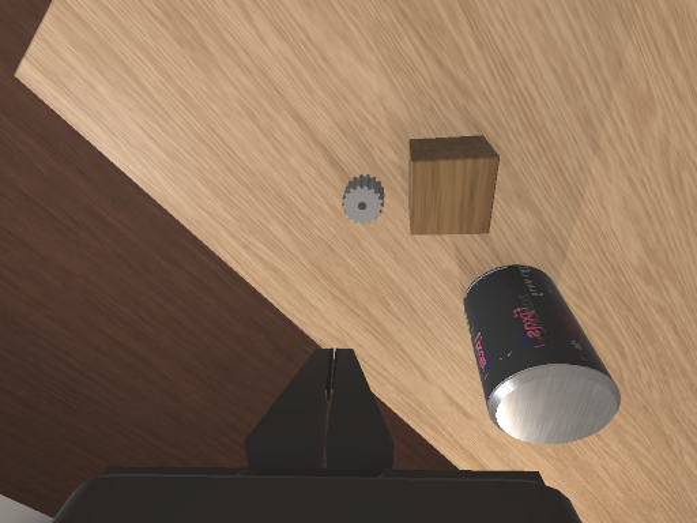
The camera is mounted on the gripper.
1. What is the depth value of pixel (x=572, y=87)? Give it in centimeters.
21.9 cm.
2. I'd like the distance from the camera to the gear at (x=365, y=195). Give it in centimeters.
24.7 cm.
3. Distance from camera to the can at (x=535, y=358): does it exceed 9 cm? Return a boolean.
True
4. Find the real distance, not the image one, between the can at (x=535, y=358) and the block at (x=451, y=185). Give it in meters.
0.111 m.
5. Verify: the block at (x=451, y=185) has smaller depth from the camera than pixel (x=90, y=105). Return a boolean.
True
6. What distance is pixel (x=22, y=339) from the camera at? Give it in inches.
70.1 in.
